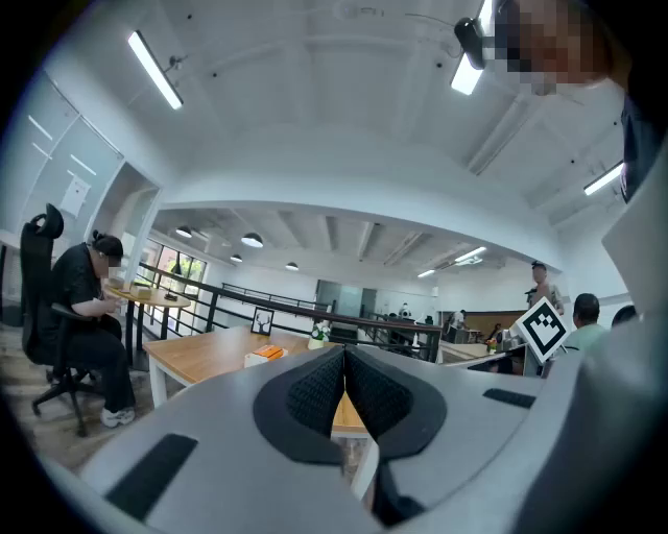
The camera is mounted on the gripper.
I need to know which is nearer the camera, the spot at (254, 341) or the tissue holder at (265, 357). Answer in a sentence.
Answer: Of the tissue holder at (265, 357) and the spot at (254, 341), the one nearer the lens is the tissue holder at (265, 357).
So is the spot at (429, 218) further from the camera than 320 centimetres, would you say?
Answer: No.
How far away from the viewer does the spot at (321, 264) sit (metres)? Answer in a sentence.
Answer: From the viewpoint of this photo, the spot at (321, 264) is 6.531 metres away.
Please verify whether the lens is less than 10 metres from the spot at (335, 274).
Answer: Yes.
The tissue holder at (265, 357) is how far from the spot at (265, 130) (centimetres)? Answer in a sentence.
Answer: A string stretched from the spot at (265, 130) to the tissue holder at (265, 357) would measure 339.9 centimetres.
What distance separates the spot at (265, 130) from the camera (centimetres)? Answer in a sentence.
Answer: Relative to the camera, the spot at (265, 130) sits at a depth of 213.9 centimetres.
